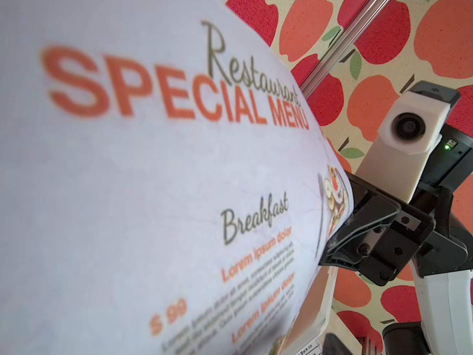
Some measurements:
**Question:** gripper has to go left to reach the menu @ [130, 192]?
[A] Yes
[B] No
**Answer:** [A] Yes

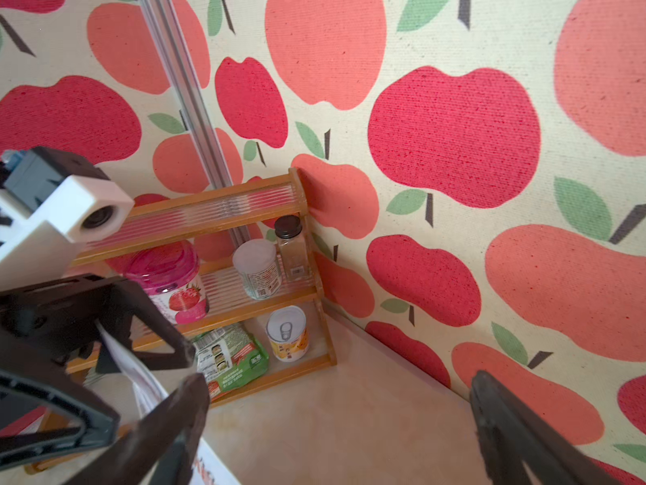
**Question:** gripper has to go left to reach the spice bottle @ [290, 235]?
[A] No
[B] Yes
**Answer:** [B] Yes

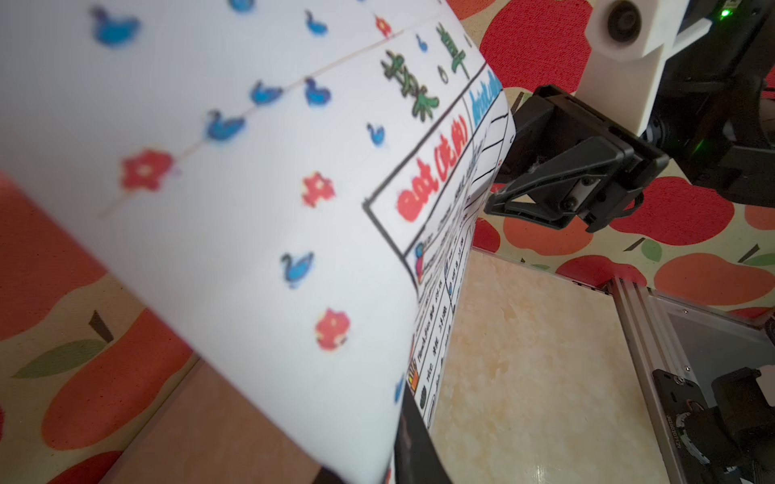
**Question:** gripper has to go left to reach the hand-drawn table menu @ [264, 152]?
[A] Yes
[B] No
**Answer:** [A] Yes

